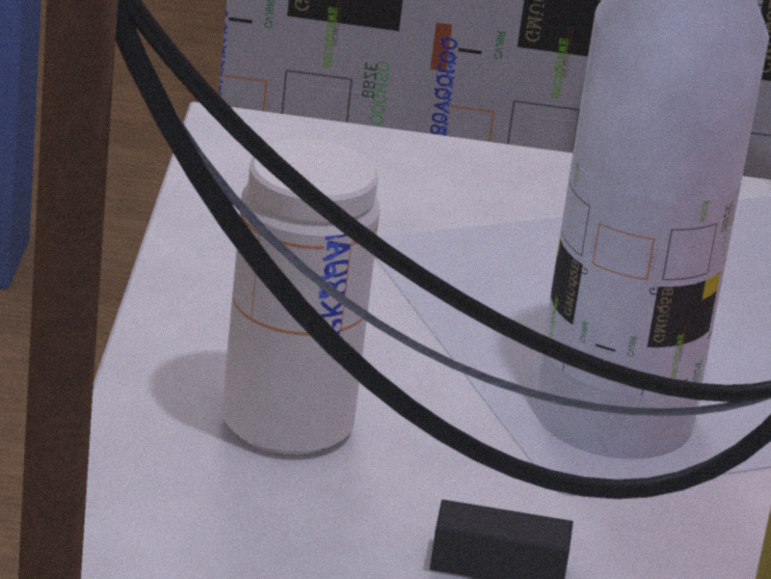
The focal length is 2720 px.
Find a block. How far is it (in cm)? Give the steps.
Location: (499, 543)
Edges: (435, 534), (568, 556)
Span in pixels = √((568 - 435)² + (556 - 534)²) = 135 px
True span ≈ 6.6 cm
Depth = focal length × true span / span in pixels = 2720 × 6.6 / 135 = 133.0 cm
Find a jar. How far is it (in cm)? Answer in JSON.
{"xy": [265, 342], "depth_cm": 137.7}
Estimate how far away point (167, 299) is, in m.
1.538
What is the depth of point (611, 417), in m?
1.431
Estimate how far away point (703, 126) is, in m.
1.348
